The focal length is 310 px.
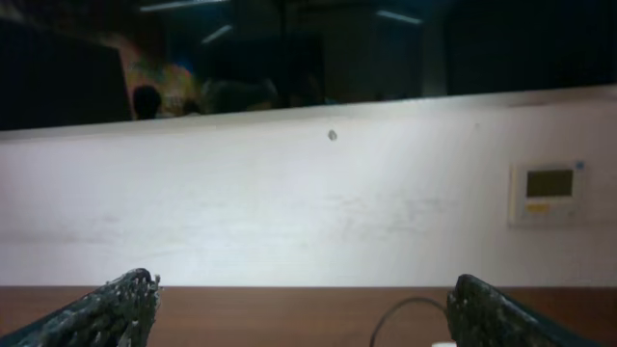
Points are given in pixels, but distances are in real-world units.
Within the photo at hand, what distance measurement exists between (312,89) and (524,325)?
60.9 cm

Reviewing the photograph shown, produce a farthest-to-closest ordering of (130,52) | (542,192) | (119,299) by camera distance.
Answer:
(130,52), (542,192), (119,299)

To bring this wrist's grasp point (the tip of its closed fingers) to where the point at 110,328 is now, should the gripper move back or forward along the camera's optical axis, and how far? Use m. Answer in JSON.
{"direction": "back", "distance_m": 0.020}

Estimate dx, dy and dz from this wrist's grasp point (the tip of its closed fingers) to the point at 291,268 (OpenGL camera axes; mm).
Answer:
(-31, -177, -598)

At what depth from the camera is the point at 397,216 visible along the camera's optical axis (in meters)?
0.644

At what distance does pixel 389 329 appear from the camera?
0.545 metres

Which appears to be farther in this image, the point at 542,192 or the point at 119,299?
the point at 542,192

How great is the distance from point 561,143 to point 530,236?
0.623 ft

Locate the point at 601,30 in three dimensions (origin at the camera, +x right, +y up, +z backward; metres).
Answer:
(0.540, 0.260, -0.570)

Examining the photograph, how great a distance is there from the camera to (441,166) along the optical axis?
2.018ft

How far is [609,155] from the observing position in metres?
0.572

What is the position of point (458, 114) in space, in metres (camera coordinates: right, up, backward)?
(0.291, 0.111, -0.595)

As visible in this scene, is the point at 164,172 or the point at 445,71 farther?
the point at 164,172

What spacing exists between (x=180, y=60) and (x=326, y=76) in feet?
1.013

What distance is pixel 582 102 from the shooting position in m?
0.570

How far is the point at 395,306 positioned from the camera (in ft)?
1.988

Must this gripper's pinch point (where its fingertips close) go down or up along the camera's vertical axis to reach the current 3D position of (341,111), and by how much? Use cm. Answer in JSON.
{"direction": "up", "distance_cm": 15.6}

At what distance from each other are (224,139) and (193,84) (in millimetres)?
136

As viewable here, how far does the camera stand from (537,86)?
23.51 inches

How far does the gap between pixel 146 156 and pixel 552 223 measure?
0.845 m

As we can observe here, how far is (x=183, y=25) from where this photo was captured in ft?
2.108

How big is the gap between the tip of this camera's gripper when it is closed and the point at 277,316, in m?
0.561

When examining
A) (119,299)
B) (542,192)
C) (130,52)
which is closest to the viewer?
(119,299)

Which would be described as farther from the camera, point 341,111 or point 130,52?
point 130,52

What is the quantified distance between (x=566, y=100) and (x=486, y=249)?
319 mm

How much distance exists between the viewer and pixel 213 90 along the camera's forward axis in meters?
0.659

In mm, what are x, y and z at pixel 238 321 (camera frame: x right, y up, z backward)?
(-128, -283, -592)
